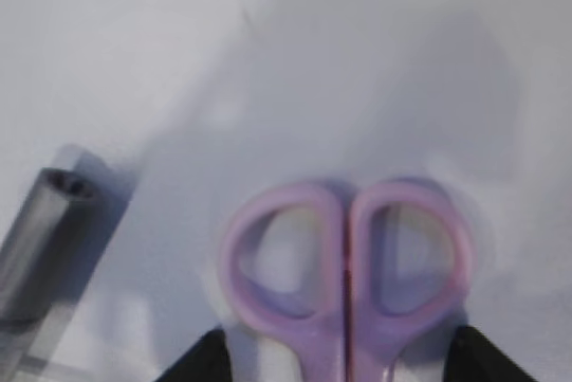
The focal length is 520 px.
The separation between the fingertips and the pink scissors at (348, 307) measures 0.5 inches.
